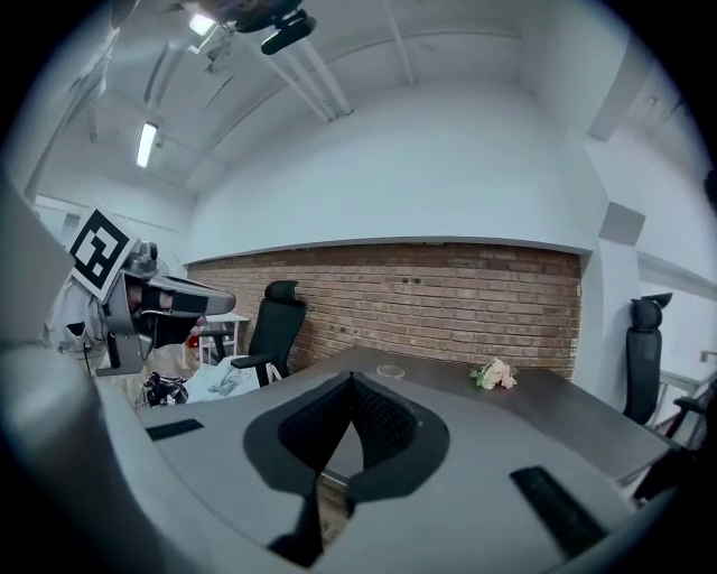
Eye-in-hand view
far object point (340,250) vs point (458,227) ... point (340,250)
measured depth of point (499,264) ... 77.1 cm
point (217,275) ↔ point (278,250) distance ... 142.8 cm
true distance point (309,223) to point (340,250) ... 29.9 cm
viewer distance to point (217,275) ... 199.7 cm
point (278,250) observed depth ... 139.0 cm
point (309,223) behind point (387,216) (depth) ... 23.3 cm
